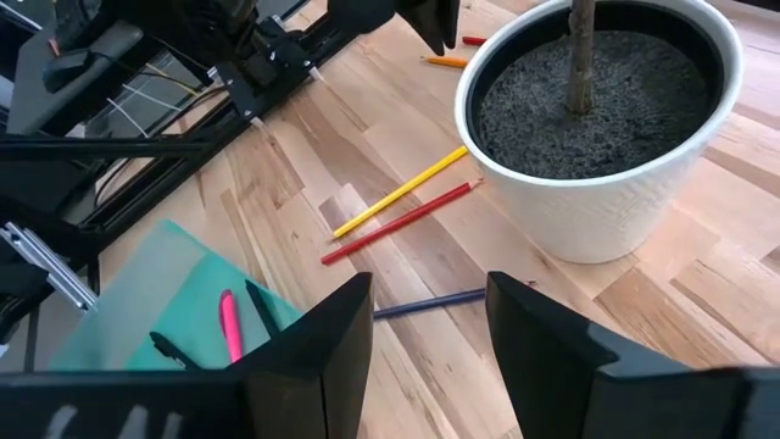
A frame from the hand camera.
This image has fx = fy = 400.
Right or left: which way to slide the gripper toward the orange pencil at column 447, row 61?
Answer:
right
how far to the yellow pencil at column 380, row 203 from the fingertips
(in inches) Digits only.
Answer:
11.3
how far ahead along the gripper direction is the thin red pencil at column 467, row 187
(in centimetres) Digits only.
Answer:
25.3
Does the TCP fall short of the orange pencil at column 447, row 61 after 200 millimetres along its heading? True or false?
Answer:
true
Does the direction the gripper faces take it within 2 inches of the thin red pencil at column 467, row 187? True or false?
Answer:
false
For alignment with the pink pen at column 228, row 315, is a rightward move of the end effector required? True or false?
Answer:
false
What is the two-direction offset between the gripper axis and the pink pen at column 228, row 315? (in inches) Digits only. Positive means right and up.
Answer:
(-7.1, -6.8)
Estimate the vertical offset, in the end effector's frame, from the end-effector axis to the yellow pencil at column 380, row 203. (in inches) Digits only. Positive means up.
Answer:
-2.6
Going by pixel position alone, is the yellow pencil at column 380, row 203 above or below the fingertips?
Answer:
above
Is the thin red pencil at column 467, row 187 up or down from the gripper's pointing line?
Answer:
down
